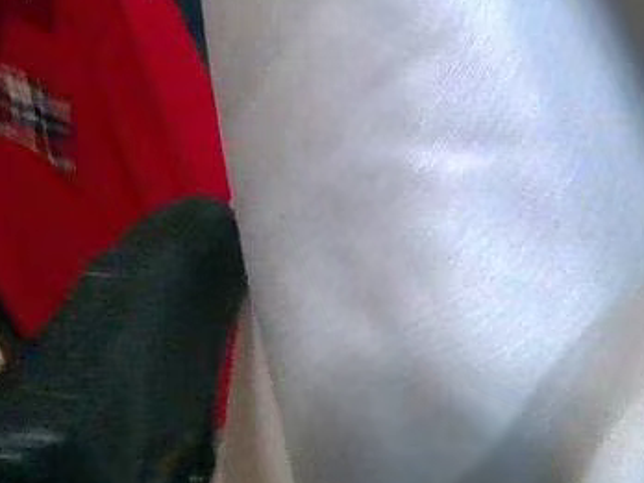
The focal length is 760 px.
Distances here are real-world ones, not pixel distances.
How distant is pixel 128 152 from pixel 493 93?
47.0cm

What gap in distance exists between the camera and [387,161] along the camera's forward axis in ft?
0.298

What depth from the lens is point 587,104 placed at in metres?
0.083

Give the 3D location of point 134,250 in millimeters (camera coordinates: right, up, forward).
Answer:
(-21, -1, 88)

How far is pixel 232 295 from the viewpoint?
0.097m

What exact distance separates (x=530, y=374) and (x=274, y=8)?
0.182 feet

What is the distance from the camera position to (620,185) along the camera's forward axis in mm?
87

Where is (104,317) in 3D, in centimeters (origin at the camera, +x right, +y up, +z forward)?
(-2.0, -0.7, 7.4)

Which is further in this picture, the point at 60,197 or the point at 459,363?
the point at 60,197

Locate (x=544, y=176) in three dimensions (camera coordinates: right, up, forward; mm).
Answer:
(26, 7, 84)

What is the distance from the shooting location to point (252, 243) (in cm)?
9.6

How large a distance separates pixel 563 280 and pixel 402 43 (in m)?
0.033

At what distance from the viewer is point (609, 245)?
8.8 cm

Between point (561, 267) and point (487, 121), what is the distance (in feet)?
0.065

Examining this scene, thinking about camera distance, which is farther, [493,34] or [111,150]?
[111,150]

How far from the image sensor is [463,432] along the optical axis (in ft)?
0.284

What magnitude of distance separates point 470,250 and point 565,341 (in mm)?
16

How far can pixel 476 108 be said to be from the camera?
3.17 inches

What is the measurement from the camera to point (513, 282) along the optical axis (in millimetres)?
84
